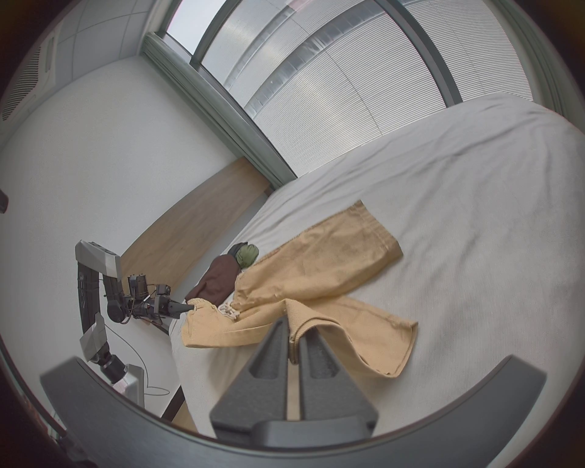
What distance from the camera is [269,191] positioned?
153.3 centimetres

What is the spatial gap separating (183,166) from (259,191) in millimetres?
694

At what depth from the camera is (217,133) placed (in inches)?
50.56

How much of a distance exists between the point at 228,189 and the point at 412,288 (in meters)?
1.340

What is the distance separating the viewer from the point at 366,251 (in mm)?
280

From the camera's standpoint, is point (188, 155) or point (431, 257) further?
point (188, 155)

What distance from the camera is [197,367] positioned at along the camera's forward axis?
323 mm

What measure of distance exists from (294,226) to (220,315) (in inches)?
15.52

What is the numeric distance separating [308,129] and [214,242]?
3.699ft

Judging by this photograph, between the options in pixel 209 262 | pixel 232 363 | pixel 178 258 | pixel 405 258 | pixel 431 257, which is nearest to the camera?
pixel 431 257

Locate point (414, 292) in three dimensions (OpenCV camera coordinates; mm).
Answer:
(168, 80, 174)

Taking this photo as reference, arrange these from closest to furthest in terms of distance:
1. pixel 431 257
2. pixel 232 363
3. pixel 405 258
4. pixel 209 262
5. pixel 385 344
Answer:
pixel 385 344
pixel 431 257
pixel 405 258
pixel 232 363
pixel 209 262

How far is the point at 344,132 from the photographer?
1020 mm

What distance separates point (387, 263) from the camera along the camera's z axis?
0.231 m

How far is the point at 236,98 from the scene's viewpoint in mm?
1131

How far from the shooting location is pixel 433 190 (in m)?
0.265

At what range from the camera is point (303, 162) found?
1336 millimetres

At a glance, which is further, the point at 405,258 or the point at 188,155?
the point at 188,155

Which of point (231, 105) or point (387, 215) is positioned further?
point (231, 105)

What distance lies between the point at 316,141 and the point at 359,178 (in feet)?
2.653

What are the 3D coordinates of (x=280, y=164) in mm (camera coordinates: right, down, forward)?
(-103, -627, 1357)

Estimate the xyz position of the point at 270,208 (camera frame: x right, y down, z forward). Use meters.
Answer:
(-0.148, -0.174, 1.078)

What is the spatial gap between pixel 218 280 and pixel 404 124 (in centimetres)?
142.2
